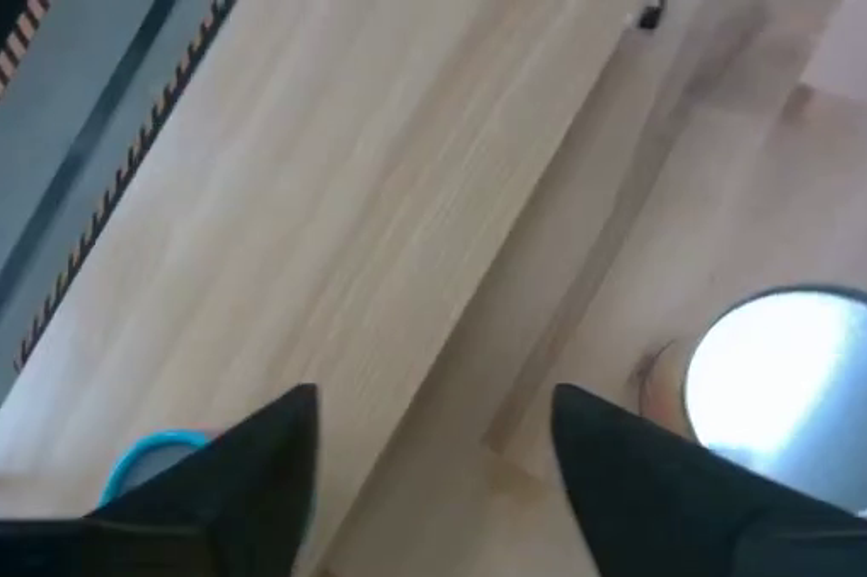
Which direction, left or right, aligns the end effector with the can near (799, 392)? right
